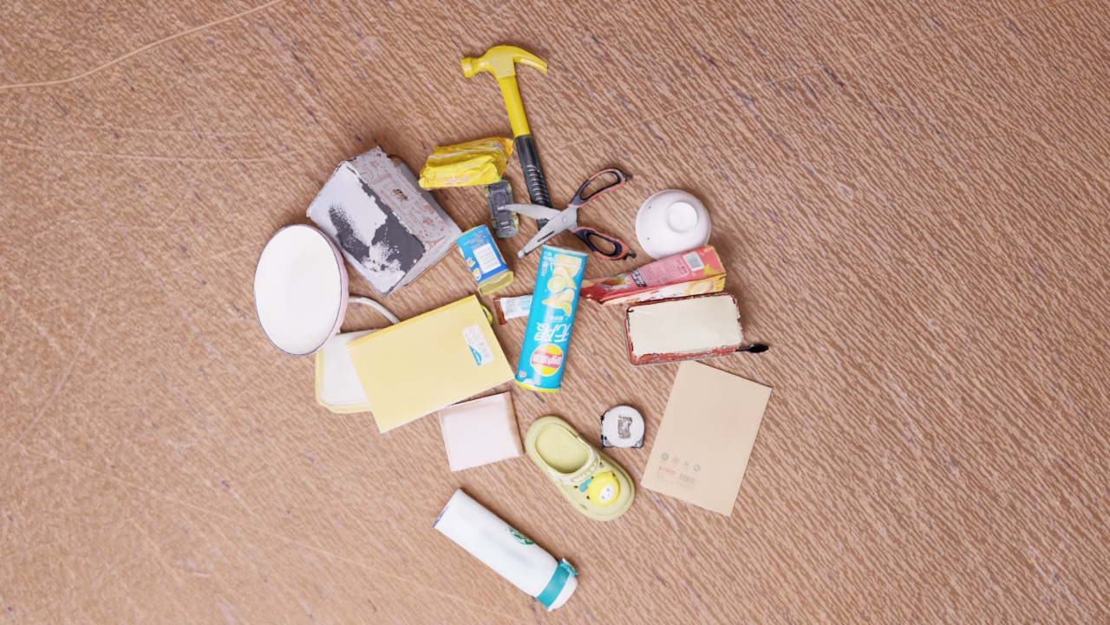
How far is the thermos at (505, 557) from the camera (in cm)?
116.8
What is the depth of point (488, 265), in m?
1.15
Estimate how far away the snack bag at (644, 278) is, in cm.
118.0
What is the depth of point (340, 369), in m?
1.16
